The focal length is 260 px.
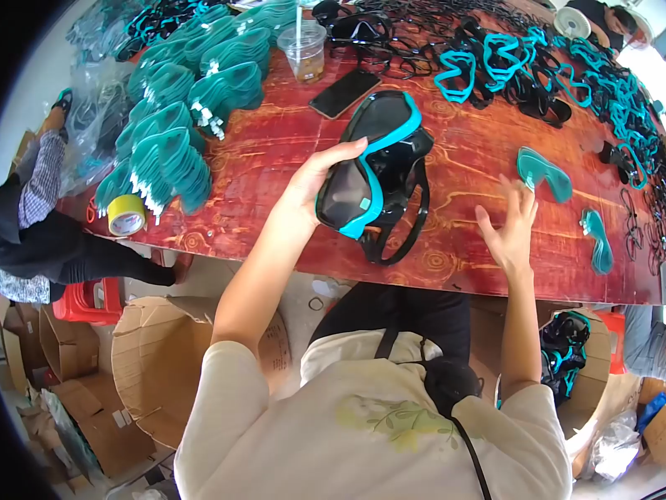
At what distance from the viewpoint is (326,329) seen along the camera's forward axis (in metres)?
0.56

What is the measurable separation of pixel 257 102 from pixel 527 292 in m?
0.61

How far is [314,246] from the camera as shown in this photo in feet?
1.35

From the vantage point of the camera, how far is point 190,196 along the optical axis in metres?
0.43

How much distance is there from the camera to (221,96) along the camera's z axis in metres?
0.42

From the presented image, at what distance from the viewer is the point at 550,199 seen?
1.265ft

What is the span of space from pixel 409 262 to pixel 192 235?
0.41 m

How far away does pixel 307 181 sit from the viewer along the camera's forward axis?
0.26 m

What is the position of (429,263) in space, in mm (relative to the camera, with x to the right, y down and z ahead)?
(158, 21, 398)

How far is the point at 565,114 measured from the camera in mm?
372

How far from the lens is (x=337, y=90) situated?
554mm

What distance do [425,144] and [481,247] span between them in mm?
250

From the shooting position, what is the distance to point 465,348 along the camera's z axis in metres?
0.48

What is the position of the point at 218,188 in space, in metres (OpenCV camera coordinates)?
(-0.226, -0.119, 0.458)

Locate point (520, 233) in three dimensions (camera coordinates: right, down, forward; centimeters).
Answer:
(26.9, -2.6, 29.9)

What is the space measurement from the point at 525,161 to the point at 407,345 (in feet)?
1.41

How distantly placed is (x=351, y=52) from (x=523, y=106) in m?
0.43

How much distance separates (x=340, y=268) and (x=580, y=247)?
0.53 meters
